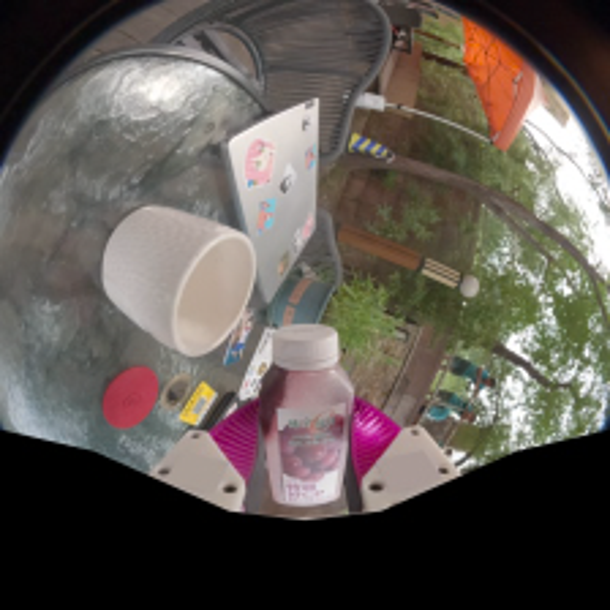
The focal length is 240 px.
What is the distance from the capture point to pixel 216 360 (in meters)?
0.38

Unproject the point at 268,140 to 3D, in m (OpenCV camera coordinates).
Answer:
(-0.046, -0.198, 0.236)

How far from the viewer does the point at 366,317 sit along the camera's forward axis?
47.7 centimetres

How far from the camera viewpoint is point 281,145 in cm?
26.5

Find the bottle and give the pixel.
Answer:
(306, 415)

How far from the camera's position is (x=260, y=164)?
24.7 cm

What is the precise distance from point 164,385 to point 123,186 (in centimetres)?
24.9

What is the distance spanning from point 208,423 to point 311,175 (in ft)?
1.67

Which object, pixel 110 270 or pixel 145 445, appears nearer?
pixel 110 270

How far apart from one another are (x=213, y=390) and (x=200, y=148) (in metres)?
0.40

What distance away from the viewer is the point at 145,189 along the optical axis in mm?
145

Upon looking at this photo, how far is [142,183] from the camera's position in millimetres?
139

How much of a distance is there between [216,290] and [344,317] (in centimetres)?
32.9

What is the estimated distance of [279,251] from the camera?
40.4 cm

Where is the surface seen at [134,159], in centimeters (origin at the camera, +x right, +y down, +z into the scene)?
(-13.2, -11.1, 11.8)

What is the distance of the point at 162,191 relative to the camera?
16.2 cm

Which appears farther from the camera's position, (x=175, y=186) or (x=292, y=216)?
(x=292, y=216)

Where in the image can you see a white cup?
(181, 279)
